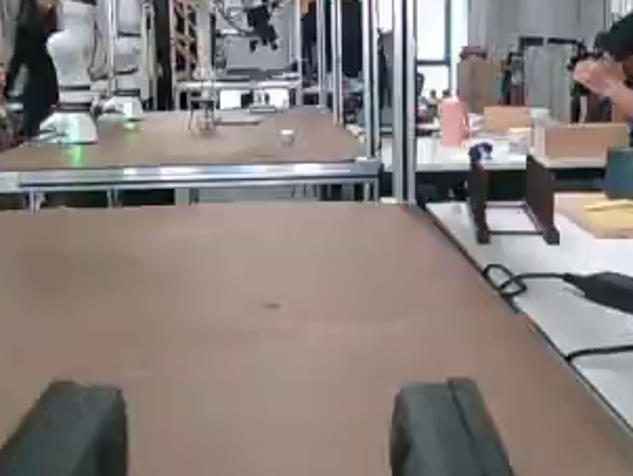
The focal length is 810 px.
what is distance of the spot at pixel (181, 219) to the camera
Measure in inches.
59.7 in.
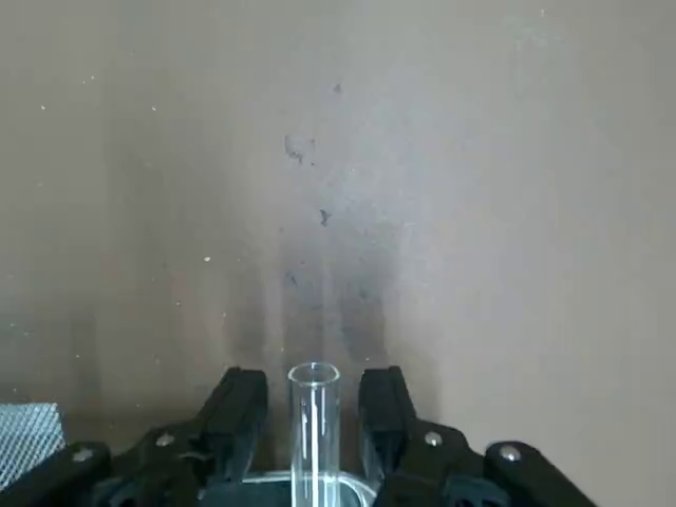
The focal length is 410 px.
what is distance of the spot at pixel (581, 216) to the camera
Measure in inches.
7.5 in.
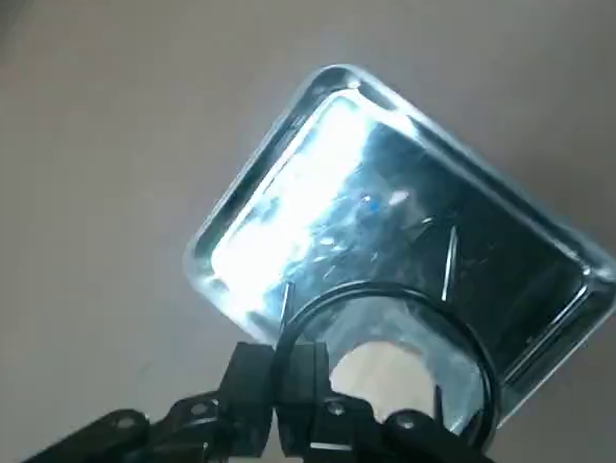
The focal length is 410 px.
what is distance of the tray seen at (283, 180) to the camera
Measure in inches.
12.6 in.
